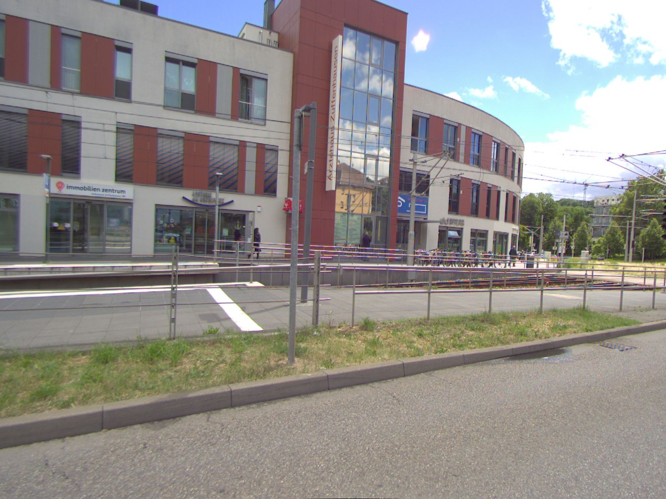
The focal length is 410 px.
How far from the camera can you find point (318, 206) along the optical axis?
83.9 feet

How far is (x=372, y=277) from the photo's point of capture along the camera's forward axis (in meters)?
20.7

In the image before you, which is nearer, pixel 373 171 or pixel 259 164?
pixel 259 164

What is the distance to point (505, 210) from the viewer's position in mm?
39089

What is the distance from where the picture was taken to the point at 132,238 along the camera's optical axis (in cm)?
2230

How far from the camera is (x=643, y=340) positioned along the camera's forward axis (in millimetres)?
6565

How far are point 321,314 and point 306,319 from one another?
0.58 m

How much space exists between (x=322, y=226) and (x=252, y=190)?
15.4 feet

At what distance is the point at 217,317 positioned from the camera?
6457mm

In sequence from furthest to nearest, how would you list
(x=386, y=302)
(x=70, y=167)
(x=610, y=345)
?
(x=70, y=167), (x=386, y=302), (x=610, y=345)

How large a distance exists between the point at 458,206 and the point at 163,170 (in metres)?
21.7

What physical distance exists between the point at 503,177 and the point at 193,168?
2814cm

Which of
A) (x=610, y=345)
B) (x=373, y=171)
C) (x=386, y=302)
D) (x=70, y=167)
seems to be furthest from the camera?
(x=373, y=171)

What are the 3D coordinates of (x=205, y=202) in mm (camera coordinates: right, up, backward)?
(-7169, 2563, -23535)

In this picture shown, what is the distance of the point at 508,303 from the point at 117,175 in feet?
67.2

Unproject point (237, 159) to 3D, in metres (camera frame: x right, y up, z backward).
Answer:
(-5.53, 5.05, -24.21)

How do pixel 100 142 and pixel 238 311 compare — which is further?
pixel 100 142

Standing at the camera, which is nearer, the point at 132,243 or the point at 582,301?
the point at 582,301

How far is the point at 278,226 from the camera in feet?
83.6

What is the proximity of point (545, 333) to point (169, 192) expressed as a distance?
21099mm

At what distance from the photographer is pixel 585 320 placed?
24.8 feet

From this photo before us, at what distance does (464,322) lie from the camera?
693 centimetres

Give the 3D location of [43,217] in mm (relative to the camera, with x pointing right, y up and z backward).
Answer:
(-11311, 1218, -16751)
